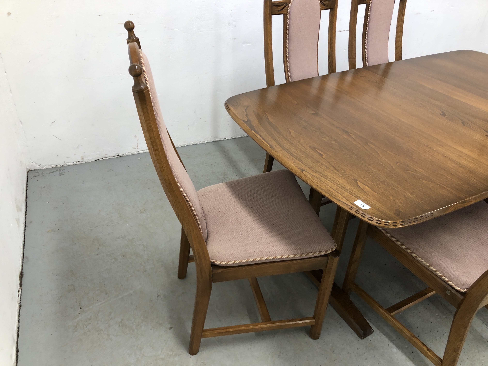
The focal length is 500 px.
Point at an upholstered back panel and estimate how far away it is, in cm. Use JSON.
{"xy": [173, 155], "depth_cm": 145.8}
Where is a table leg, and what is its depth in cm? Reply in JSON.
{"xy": [337, 292], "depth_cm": 203.1}
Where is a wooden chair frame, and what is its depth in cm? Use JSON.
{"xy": [199, 245], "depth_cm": 152.0}
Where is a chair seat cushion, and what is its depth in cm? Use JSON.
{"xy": [262, 220], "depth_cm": 173.1}
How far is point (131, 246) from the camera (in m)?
2.286
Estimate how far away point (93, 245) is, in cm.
227.2
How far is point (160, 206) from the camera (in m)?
2.538
